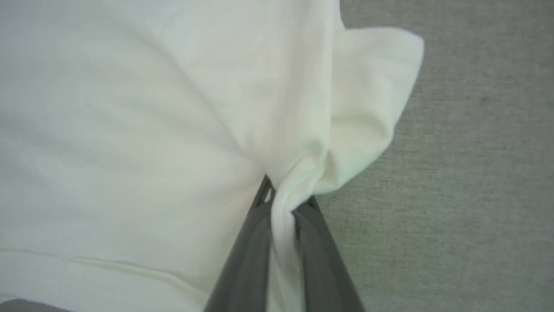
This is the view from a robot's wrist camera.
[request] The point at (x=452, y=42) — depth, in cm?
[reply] 9.7 cm
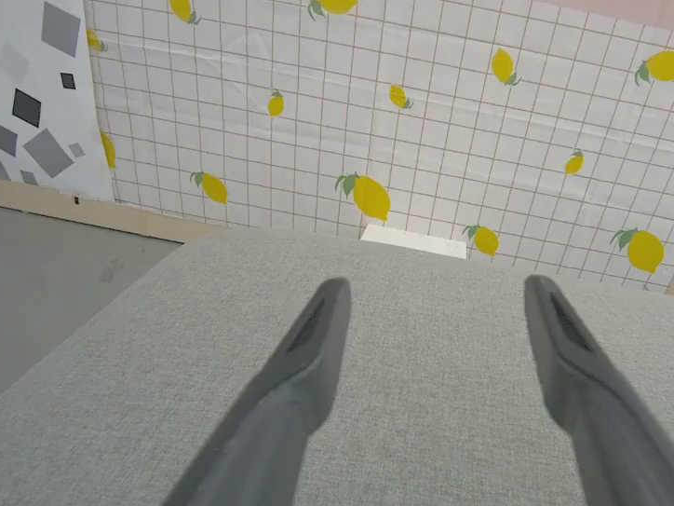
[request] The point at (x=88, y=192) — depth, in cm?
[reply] 114.8 cm
